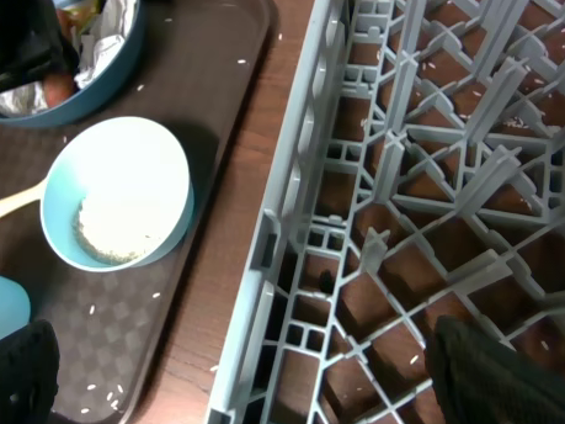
Query: So how far away from us is the spot at [83, 105] in this picture? Round it. Tell me briefly.
Result: Maybe 0.33 m.
Query: Can you tell how far the spot at [361, 85] is from the camera? Round it. Answer in a sentence.
Result: Its depth is about 0.32 m.
Query: Is the camera more than 0.5 m away from the spot at [316, 117]?
Result: No
Query: What's the camera depth reading for the spot at [411, 114]? Round it. Tell me briefly.
Result: Roughly 0.30 m.
Query: Estimate depth: the spot at [352, 301]. Round it. Answer in a sentence.
Result: The spot at [352, 301] sits about 0.28 m away.
Query: In this picture, how far from the camera is the spot at [396, 237]? Round it. Tell me briefly.
Result: Approximately 0.29 m.
Query: The spot at [456, 197] closer than 0.1 m to the lens?
Result: No
